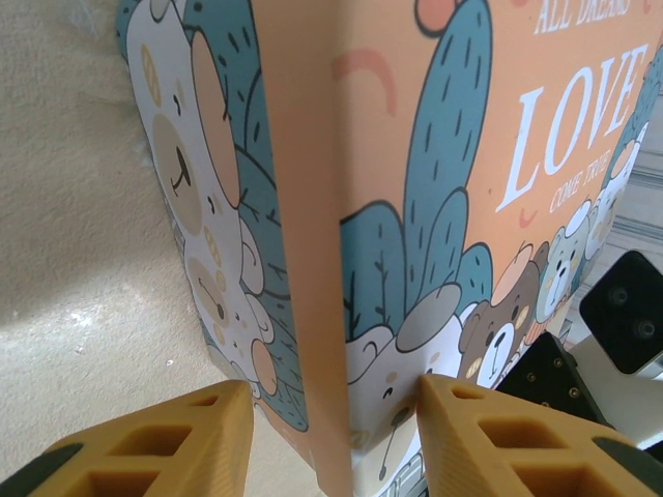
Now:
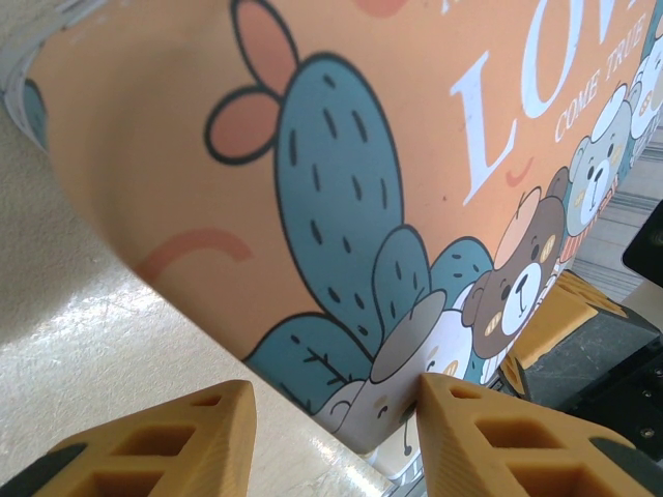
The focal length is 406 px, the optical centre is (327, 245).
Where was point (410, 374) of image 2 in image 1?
moved
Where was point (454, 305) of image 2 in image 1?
moved
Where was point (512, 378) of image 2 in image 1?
hidden
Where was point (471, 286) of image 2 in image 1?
moved
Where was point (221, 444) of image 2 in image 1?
on the gripper
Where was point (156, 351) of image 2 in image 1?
hidden
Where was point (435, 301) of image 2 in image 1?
moved
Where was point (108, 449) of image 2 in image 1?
on the gripper
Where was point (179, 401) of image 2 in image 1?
on the gripper
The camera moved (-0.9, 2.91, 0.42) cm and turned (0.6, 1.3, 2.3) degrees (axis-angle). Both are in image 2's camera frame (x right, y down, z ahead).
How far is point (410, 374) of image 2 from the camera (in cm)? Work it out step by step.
Match in image 1: it moved, so can't triangulate
Estimated depth: about 8.4 cm
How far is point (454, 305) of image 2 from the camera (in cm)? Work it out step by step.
Match in image 1: it moved, so can't triangulate
Estimated depth: about 8.7 cm
